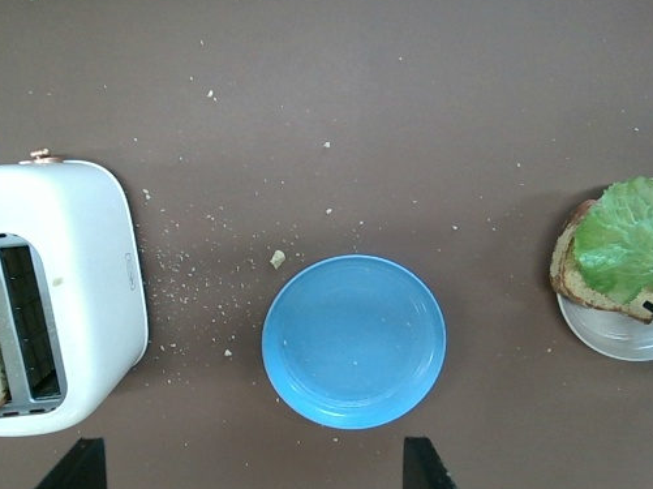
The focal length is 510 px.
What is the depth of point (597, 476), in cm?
59.8
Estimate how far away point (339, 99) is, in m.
0.519
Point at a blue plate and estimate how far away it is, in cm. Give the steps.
Pixel: (355, 330)
Edges: (262, 342), (445, 342)
Apparent size = 445 - 262 = 183 px
Actual size ~ 19.7 cm
Depth = focal length * actual size / apparent size = 510 * 19.7 / 183 = 54.9 cm
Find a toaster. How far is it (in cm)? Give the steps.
Pixel: (42, 224)
Edges: (7, 165), (55, 431)
Apparent size = sqrt((55 - 7)**2 + (431 - 165)**2) = 270 px
Actual size ~ 21.6 cm
Depth = focal length * actual size / apparent size = 510 * 21.6 / 270 = 40.8 cm
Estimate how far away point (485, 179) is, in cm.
53.3
